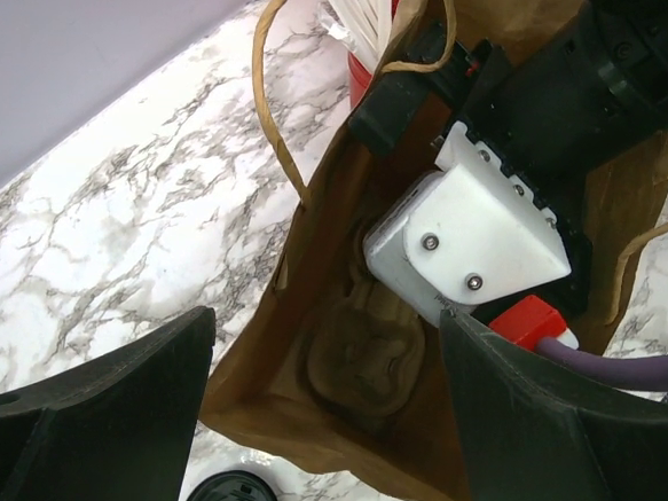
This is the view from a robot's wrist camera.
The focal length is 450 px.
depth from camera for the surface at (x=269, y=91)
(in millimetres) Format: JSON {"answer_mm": 590}
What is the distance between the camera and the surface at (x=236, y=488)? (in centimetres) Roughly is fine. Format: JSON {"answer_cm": 42}
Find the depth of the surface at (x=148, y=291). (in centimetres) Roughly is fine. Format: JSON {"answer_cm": 51}
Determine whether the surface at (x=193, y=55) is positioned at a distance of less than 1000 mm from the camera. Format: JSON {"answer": true}
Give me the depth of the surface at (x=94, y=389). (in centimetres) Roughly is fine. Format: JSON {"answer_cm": 8}
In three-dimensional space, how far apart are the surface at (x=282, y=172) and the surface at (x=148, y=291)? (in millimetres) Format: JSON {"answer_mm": 208}
